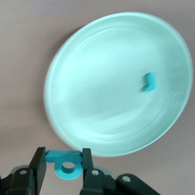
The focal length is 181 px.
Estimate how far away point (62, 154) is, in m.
0.150
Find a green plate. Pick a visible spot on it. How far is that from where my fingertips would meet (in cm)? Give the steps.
Where the fingertips would meet: pixel (65, 159), depth: about 16.4 cm
Green plate: pixel (117, 83), depth: about 25.6 cm
Ahead = object depth - fingertip depth = 25.6 - 16.4 = 9.2 cm
Right of the fingertips: about 6.8 cm
Down from the fingertips: about -7.3 cm
Total distance = sqrt(ahead^2 + right^2 + down^2) = sqrt(9.2^2 + 6.8^2 + (-7.3)^2) = 13.6 cm
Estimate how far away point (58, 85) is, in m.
0.237
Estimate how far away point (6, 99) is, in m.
0.247
